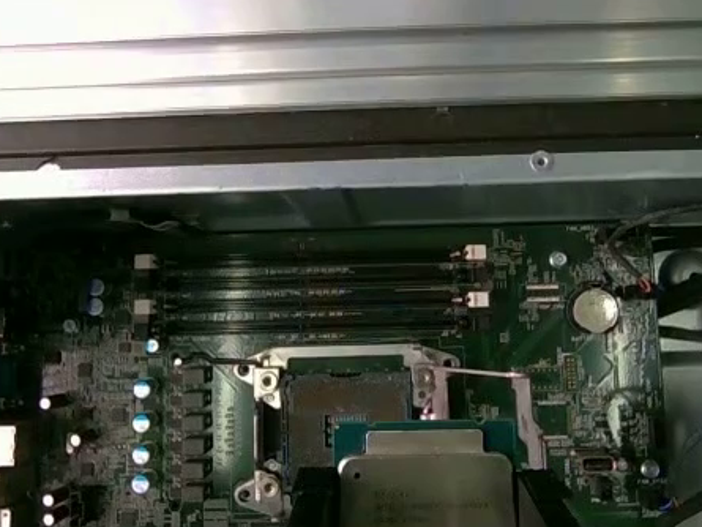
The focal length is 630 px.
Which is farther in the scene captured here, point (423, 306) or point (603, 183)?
point (423, 306)

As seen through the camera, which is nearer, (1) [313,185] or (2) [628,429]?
(1) [313,185]

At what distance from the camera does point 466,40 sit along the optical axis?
0.317 m

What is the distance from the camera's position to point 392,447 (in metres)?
0.153

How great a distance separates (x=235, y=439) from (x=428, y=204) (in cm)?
14.1

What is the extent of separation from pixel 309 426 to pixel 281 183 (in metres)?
0.169

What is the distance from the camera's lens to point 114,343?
0.977 ft

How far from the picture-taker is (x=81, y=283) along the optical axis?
11.82 inches

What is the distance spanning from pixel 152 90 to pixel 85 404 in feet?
0.527

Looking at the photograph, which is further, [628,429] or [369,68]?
[369,68]

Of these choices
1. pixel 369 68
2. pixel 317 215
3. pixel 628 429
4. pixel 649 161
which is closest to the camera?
pixel 649 161

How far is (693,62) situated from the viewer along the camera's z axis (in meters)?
0.307

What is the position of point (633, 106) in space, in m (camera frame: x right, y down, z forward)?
(0.065, -0.036, 0.139)

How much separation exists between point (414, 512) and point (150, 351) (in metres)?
0.177

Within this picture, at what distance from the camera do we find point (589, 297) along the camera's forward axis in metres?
0.278

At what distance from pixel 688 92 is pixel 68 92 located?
32.5cm

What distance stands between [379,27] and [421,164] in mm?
205

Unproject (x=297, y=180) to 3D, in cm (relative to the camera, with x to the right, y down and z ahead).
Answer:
(-1.2, -1.9, 14.4)

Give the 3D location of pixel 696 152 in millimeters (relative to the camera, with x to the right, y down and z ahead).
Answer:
(79, -25, 137)

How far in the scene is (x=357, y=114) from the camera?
143 mm

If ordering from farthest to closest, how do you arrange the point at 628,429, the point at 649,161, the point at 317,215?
the point at 628,429, the point at 317,215, the point at 649,161

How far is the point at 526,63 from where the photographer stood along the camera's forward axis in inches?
12.36

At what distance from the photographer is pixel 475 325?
0.283 metres
